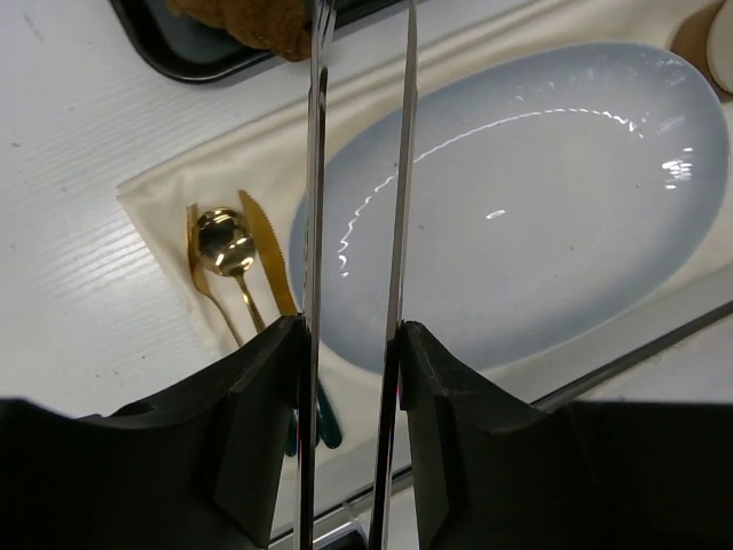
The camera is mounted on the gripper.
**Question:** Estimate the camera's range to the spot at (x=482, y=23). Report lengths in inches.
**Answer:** 11.9 inches

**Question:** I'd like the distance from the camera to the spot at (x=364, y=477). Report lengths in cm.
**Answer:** 35.5 centimetres

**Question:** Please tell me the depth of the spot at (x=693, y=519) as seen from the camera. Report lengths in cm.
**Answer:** 2.9 centimetres

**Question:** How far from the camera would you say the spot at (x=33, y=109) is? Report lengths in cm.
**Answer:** 27.0 centimetres

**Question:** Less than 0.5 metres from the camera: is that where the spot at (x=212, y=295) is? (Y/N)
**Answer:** Y

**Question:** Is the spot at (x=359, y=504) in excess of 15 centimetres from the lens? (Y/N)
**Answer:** Y

